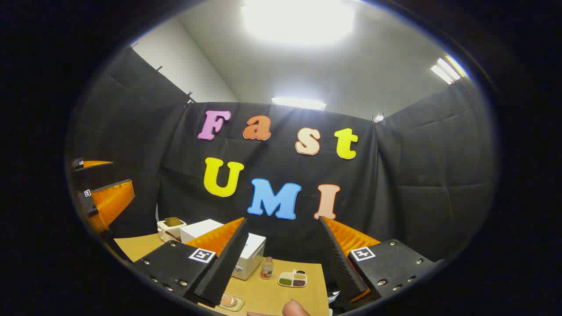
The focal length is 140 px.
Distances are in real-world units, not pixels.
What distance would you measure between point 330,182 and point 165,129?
5.449 ft

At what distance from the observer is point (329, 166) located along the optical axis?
1004mm

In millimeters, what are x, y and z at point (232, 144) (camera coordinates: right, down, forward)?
(-412, -161, 1100)

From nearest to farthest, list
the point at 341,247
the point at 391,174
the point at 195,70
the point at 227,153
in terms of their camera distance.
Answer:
1. the point at 341,247
2. the point at 391,174
3. the point at 227,153
4. the point at 195,70

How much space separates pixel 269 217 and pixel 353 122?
116.1 cm

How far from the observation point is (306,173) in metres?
0.996

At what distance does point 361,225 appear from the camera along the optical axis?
81.4 centimetres

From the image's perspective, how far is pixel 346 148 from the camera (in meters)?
1.050

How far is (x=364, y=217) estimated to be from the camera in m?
0.833

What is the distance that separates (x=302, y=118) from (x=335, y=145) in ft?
1.262

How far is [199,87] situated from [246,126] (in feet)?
6.839

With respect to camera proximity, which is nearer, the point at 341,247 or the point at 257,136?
the point at 341,247

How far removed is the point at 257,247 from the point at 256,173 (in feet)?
1.962

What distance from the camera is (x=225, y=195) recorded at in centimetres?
97.3

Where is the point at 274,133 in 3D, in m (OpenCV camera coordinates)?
(-0.059, -0.259, 1.113)

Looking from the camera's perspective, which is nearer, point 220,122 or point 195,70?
point 220,122

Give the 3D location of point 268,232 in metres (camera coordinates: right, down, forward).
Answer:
(-0.096, 0.572, 0.878)

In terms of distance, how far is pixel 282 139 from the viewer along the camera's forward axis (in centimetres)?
109.1

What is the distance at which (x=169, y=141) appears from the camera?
1.113 metres

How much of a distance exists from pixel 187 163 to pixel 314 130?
1155mm

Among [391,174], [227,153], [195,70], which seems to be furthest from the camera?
[195,70]

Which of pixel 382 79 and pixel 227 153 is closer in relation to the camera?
pixel 227 153

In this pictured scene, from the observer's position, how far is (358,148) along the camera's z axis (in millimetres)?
1046
